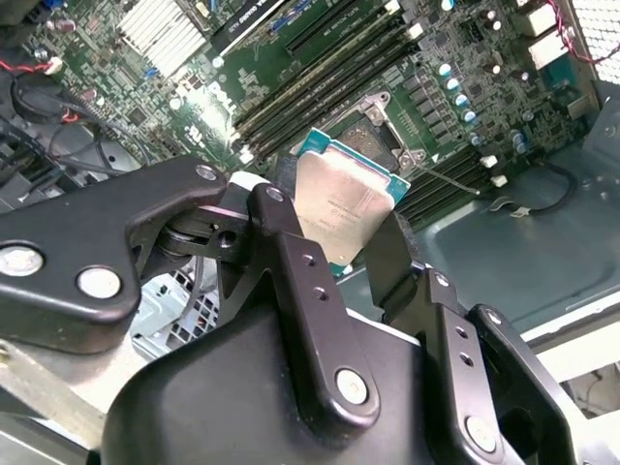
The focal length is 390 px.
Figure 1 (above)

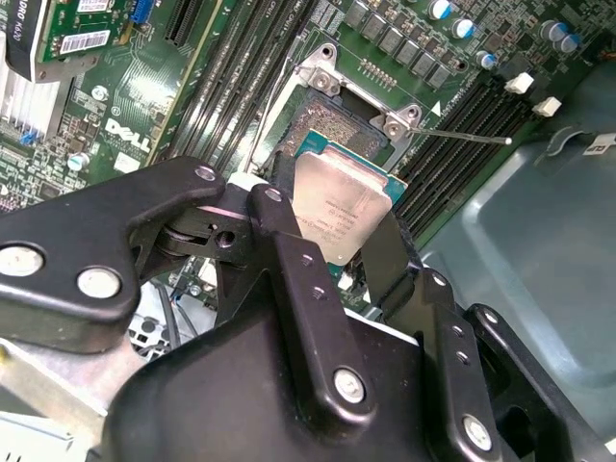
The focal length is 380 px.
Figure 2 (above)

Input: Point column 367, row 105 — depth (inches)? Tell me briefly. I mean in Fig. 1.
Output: Point column 367, row 105 sits 11.3 inches from the camera.
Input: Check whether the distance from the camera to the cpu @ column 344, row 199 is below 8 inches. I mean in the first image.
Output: Yes.
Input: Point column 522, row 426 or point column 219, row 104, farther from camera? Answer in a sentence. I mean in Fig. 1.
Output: Comparing how far point column 522, row 426 and point column 219, row 104 are from the camera, the farther is point column 219, row 104.
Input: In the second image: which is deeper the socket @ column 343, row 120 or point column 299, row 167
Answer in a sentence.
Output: Ranking the socket @ column 343, row 120 and point column 299, row 167 by depth, the farther comes out as the socket @ column 343, row 120.
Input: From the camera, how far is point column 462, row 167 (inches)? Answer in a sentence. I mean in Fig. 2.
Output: By my estimate, point column 462, row 167 is 8.7 inches from the camera.
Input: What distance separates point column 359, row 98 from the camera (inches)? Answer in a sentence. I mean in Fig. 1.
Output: From where the picture was taken, point column 359, row 98 is about 11.3 inches away.
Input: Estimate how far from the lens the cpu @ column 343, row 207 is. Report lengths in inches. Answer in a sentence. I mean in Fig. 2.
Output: Looking through the camera, the cpu @ column 343, row 207 is about 5.9 inches away.
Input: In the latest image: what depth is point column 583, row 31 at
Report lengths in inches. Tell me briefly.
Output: The depth of point column 583, row 31 is 7.3 inches.
